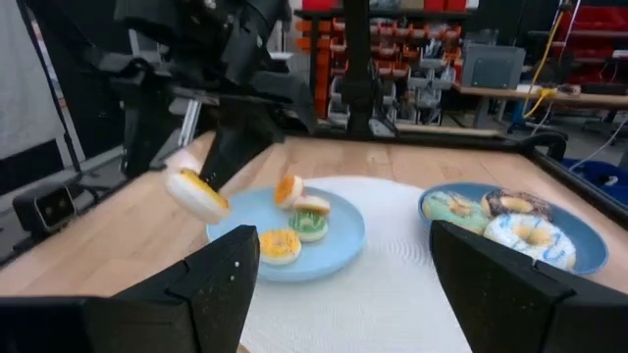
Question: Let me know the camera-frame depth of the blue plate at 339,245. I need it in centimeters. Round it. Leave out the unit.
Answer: 36

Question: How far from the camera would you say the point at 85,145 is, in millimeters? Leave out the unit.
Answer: 2572

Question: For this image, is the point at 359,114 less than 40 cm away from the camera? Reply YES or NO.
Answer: NO.

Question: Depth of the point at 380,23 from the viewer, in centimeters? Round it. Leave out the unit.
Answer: 218

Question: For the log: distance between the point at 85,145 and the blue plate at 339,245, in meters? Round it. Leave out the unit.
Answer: 2.94

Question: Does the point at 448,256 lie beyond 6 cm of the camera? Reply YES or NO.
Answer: YES.

